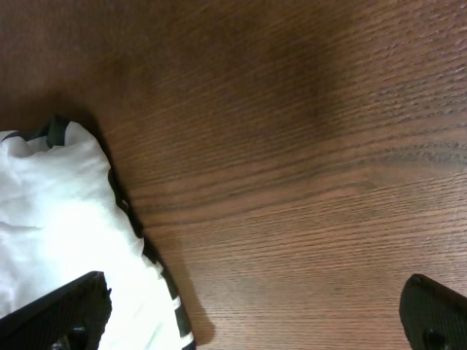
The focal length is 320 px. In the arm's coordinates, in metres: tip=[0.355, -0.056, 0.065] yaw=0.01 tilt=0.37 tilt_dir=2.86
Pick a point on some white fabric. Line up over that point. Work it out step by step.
White fabric: at (40, 229)
Spot straight below the gripper: (307, 199)
Offset right in the image: about -0.164 m
Offset up in the image: about -0.035 m
Image right, in the arm's axes = (cos(yaw), sin(yaw)) = (cos(0.01), sin(0.01)) = (1.000, 0.010)
Image up, in the arm's axes = (-sin(yaw), cos(yaw)) = (-0.010, 1.000)
Move = offset right * image right + offset up * image up = -0.164 * (1.000, 0.010) + (-0.035) * (-0.010, 1.000) = (-0.164, -0.037) m
Target = tip + move = (0.355, -0.056) + (-0.164, -0.037) = (0.191, -0.093) m
Length of the move = sqrt((-0.164)^2 + (-0.037)^2) = 0.168 m
Lined up to begin with (within 0.02 m)? 0.168 >= 0.02, so no
